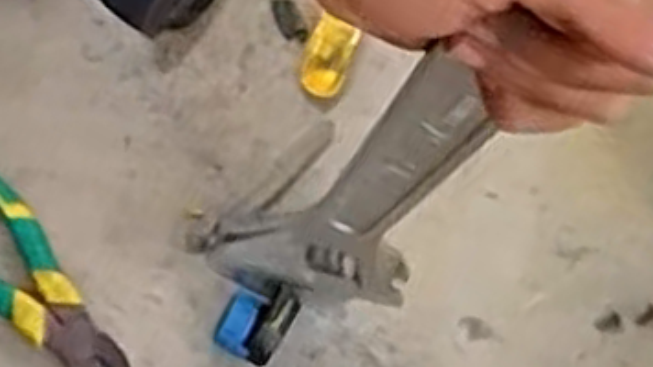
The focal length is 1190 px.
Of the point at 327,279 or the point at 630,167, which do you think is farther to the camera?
the point at 630,167

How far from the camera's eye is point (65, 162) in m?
0.656

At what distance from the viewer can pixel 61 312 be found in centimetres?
61.4

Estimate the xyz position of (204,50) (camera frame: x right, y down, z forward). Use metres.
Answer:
(-0.071, -0.077, 0.688)

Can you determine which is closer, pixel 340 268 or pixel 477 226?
pixel 340 268

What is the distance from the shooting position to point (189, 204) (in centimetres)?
65.4

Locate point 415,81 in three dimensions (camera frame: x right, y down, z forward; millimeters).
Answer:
(29, -34, 400)

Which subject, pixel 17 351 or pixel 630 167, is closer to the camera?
pixel 17 351

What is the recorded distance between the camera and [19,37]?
0.674m

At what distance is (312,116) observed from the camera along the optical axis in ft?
2.230

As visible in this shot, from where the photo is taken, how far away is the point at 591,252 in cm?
67.9

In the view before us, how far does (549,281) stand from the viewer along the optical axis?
0.672m

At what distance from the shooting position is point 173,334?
0.631m

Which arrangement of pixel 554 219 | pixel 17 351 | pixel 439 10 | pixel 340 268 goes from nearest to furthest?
pixel 439 10, pixel 340 268, pixel 17 351, pixel 554 219

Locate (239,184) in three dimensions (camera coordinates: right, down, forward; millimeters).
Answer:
(-48, 1, 661)

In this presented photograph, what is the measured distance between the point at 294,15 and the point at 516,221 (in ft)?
0.567

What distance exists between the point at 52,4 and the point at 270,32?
129 millimetres

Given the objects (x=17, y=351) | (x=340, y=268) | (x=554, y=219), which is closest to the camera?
(x=340, y=268)

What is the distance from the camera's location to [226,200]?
2.155ft

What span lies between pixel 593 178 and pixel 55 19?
0.322 metres

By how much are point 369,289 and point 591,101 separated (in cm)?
23.7

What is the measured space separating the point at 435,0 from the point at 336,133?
37.8cm
